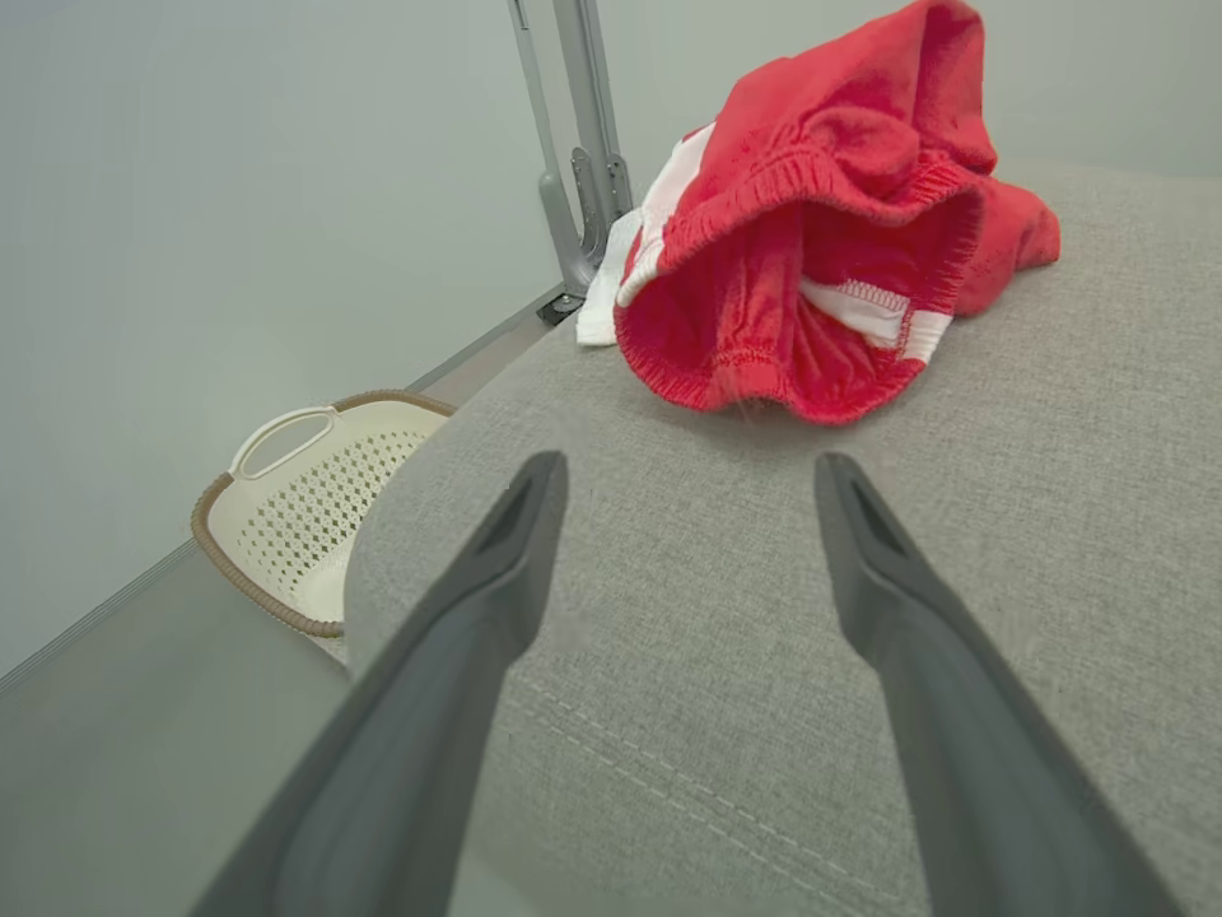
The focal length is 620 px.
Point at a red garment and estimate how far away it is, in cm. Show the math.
Pixel: (833, 233)
Endpoints: (753, 72), (890, 399)
Apparent size = √((890 - 753)² + (399 - 72)²) = 355 px
Physical size ≈ 13.4 cm
Distance = focal length × physical size / apparent size = 620 × 13.4 / 355 = 23.4 cm
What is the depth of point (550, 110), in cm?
86.5
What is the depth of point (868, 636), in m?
0.082
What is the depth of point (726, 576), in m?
0.208
